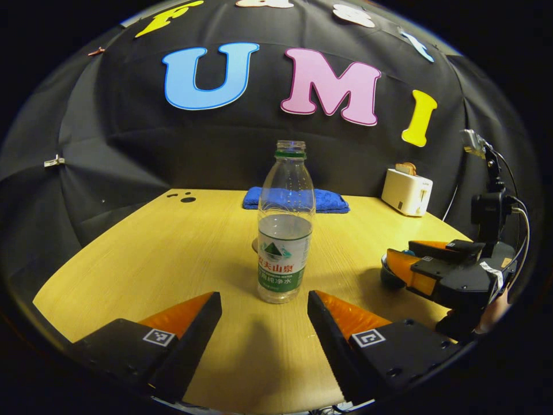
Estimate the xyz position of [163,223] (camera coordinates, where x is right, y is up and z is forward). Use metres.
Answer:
(-0.294, -0.048, 0.413)

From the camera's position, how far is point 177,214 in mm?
468

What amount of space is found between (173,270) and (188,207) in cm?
28.8

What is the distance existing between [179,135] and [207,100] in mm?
164

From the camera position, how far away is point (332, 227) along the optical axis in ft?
1.511

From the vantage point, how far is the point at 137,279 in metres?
0.226

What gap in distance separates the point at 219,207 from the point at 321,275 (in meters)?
0.368

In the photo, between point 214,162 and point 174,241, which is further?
point 214,162

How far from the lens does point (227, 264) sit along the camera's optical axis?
306 millimetres

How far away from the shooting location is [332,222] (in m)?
0.489

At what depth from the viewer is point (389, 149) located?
614 millimetres

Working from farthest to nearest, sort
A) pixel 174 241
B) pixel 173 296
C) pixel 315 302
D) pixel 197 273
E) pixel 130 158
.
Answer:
pixel 130 158, pixel 174 241, pixel 197 273, pixel 173 296, pixel 315 302

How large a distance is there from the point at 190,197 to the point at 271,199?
50.1 centimetres

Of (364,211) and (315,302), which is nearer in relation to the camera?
(315,302)

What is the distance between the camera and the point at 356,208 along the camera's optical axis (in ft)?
1.966

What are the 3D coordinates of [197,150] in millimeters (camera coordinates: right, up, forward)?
(-263, 222, 554)

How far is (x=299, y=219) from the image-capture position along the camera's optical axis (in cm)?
18.3

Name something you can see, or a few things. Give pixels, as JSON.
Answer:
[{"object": "water bottle", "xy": [285, 225]}]
